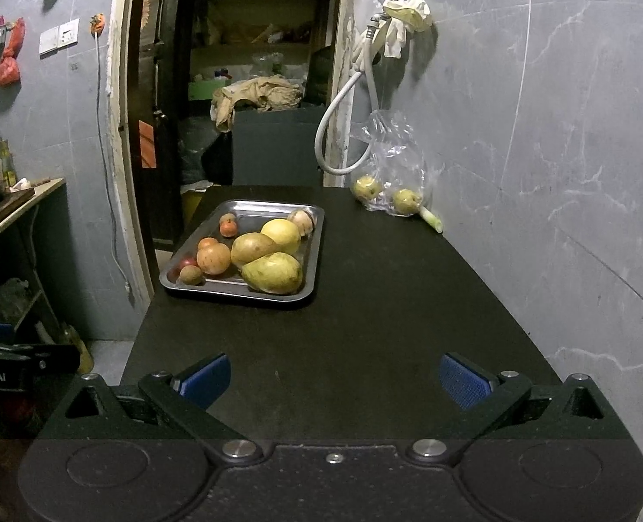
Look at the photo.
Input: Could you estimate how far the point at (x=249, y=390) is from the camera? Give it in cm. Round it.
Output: 27
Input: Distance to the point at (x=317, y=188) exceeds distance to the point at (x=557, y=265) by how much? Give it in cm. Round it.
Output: 45
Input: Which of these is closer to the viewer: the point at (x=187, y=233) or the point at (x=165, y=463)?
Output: point at (x=165, y=463)
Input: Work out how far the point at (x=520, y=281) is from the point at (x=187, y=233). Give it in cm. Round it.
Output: 53
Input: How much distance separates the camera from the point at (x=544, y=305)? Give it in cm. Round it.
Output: 33
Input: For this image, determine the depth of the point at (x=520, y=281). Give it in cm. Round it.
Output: 38
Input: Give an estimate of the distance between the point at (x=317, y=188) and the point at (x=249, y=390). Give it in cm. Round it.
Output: 57
